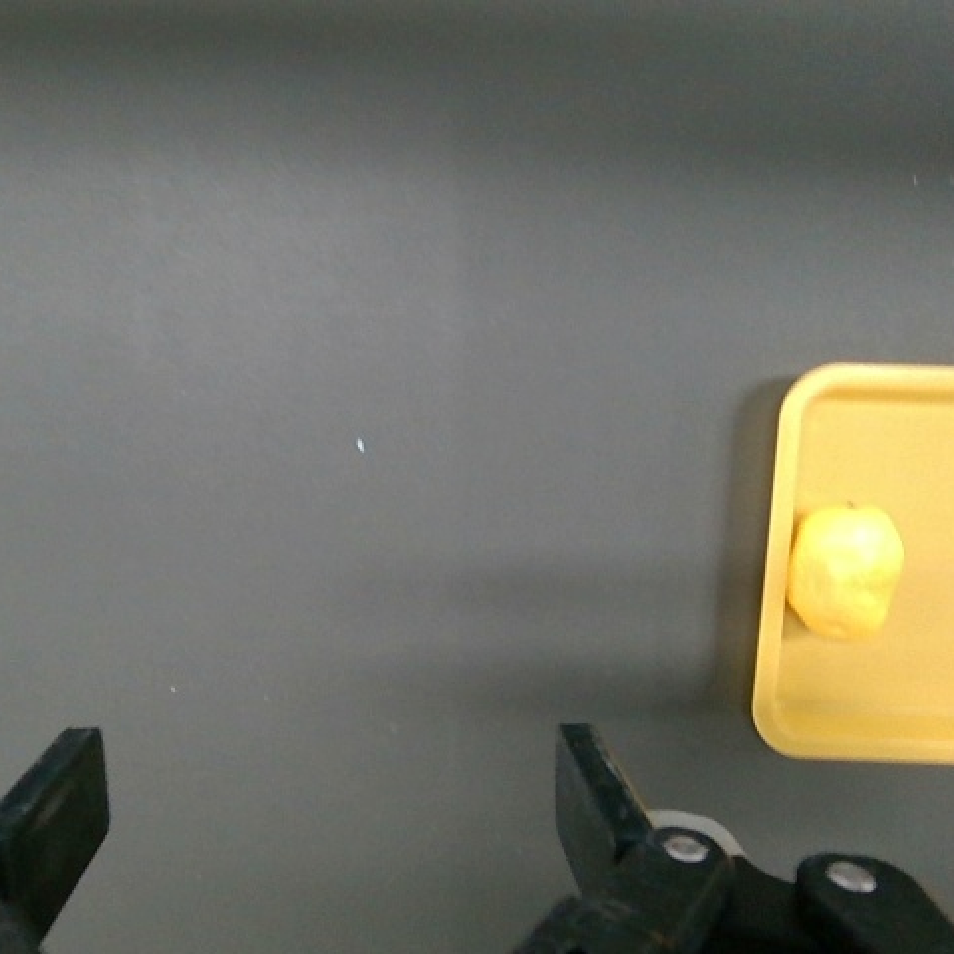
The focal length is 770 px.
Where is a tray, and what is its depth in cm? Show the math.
Location: (903, 438)
Opposite edges: (882, 364), (882, 760)
Size in the image = 760 - 364 = 396 px
Real size ~ 26.6 cm
Depth = focal length * real size / size in the image = 770 * 26.6 / 396 = 51.7 cm
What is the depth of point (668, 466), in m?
0.52
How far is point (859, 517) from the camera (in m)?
0.48
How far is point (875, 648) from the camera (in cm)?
52.9
